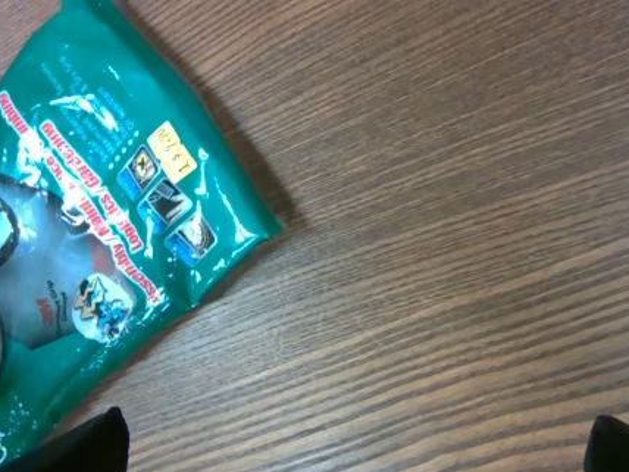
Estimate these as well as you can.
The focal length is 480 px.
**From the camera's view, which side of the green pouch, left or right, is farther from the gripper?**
left

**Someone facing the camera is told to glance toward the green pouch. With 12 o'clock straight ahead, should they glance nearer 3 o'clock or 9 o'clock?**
3 o'clock

